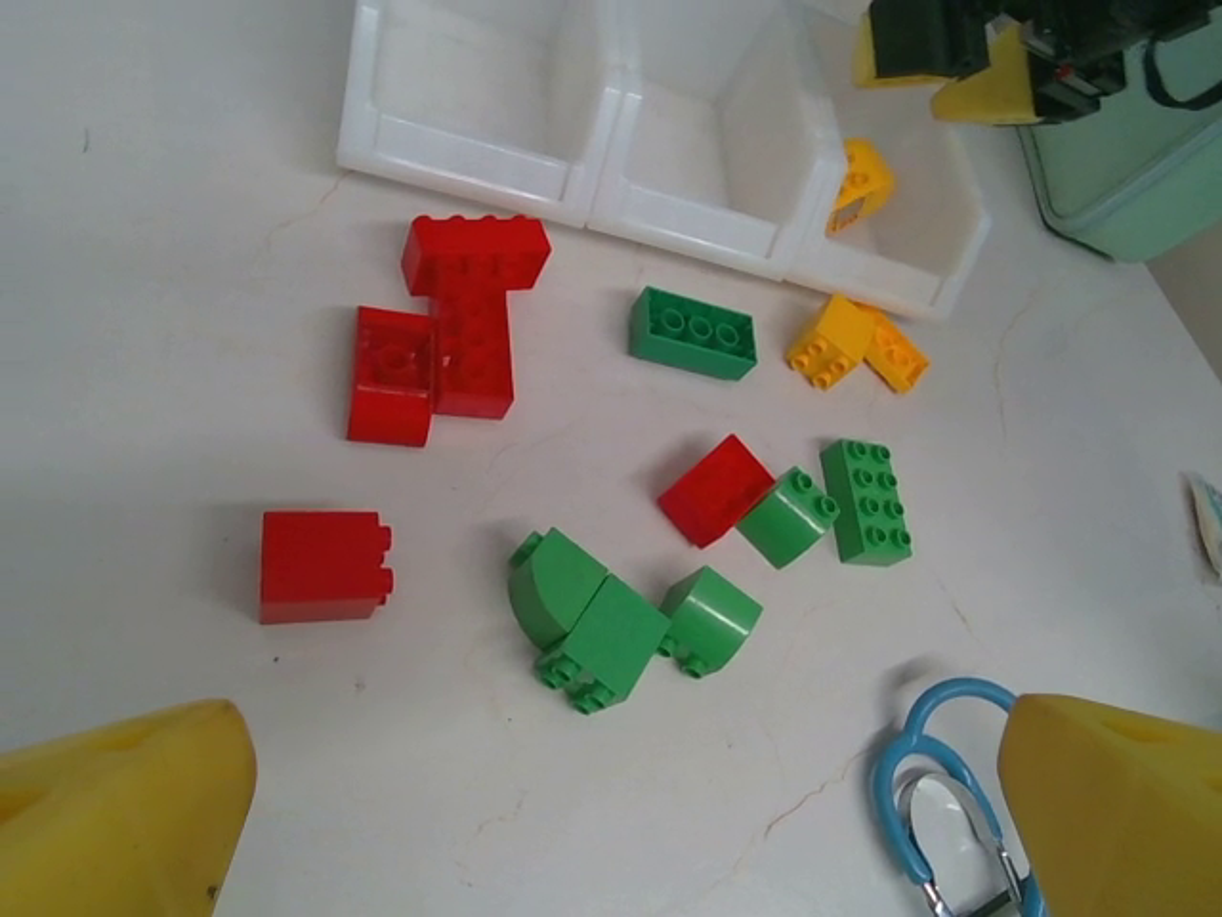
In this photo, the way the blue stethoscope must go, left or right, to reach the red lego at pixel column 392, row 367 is left.
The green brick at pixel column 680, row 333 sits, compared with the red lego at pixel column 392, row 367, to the right in the photo.
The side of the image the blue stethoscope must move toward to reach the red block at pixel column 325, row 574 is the left.
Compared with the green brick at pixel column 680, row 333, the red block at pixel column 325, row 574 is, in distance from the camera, closer.
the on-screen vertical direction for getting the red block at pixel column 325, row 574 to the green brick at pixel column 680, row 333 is up
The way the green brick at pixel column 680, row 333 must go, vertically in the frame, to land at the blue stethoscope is down.
